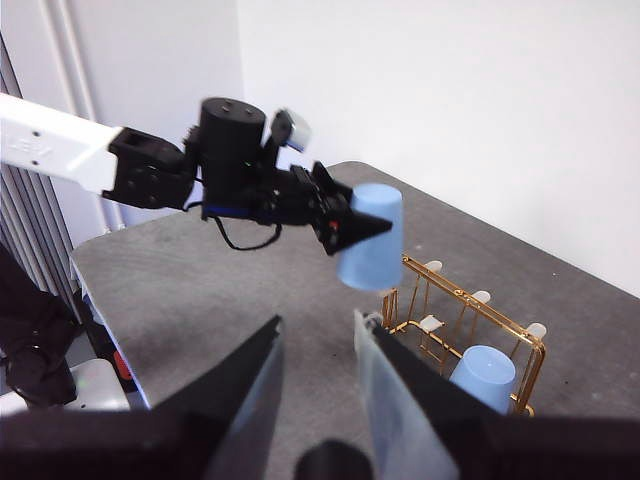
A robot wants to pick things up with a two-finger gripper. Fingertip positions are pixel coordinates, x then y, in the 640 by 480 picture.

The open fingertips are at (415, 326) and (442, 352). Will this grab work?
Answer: Yes

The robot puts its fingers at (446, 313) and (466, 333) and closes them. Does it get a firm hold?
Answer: No

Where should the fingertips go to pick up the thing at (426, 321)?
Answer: [[418, 328], [436, 349]]

